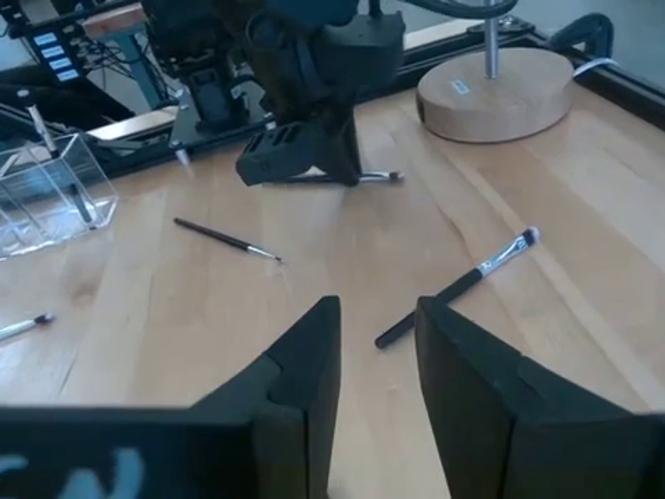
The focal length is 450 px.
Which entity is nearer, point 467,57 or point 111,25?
point 467,57

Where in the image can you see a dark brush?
(459, 283)

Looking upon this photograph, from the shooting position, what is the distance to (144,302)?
349 millimetres

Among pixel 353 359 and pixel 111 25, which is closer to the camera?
pixel 353 359

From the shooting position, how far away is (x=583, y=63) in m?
0.439

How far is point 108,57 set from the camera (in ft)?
5.702

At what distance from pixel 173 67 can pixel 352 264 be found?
0.999 ft

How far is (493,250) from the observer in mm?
301

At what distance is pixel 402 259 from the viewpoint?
1.035 ft

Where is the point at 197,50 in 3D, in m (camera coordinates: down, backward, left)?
(-0.204, -0.456, 0.139)

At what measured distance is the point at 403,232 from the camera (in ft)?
1.106

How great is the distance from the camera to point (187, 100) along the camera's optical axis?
0.556 meters

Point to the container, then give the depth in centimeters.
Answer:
(15, 201), 43.6 centimeters

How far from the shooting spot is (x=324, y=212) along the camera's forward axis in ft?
1.246

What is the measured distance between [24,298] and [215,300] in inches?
7.68

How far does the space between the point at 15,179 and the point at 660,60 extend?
274.6cm

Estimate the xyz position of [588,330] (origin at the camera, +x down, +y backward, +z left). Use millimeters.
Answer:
(44, -240, -139)

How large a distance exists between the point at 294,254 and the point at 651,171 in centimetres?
27.2

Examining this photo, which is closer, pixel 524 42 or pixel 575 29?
pixel 575 29
